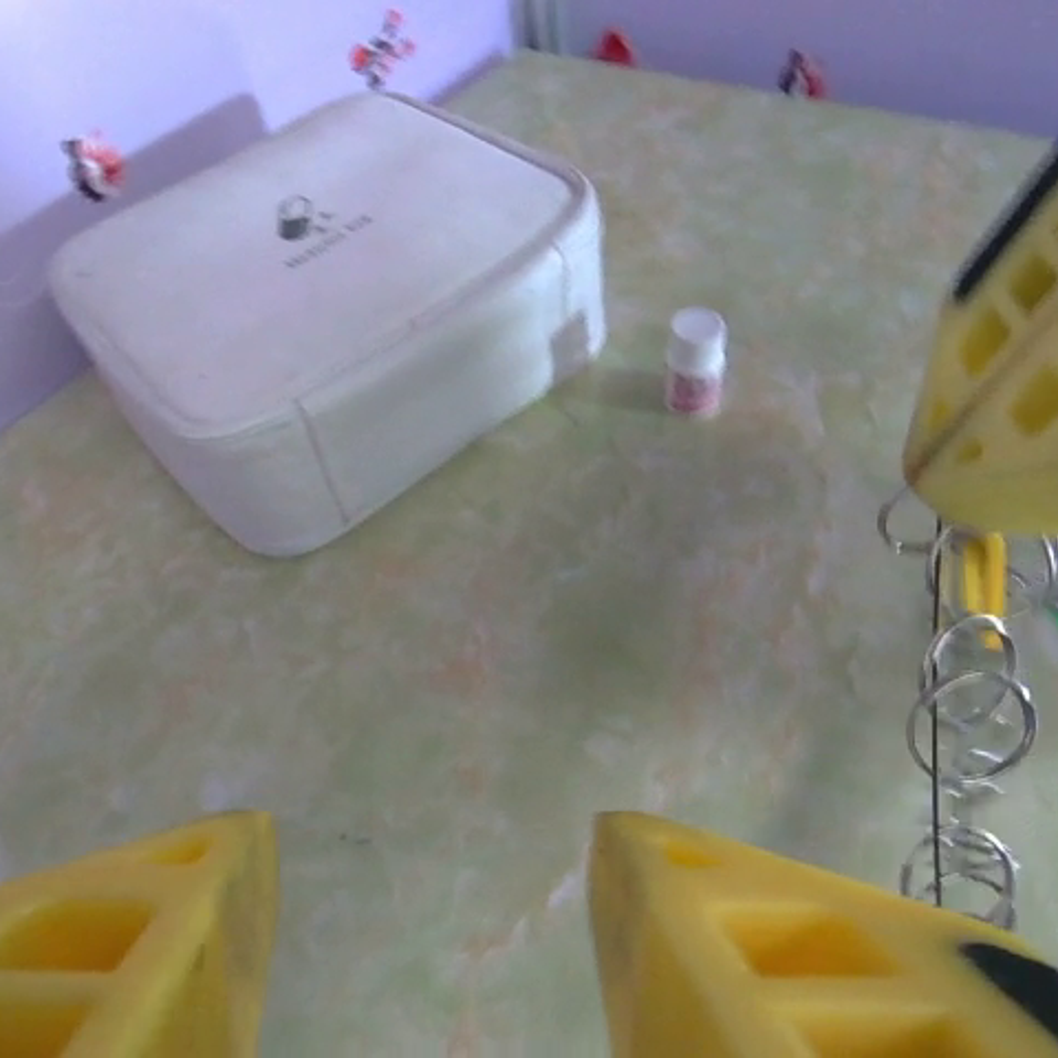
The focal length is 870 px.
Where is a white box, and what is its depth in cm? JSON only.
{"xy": [336, 307], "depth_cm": 41.8}
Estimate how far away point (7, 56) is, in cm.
49.0
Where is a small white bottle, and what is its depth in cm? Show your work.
Pixel: (697, 329)
Endpoints: (696, 307), (696, 415)
Size in the image = 415 − 307 = 108 px
Actual size ≈ 5.6 cm
Distance = focal length × actual size ÷ size in the image = 870 × 5.6 ÷ 108 = 45.1 cm
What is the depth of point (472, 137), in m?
0.493
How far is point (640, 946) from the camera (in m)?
0.074
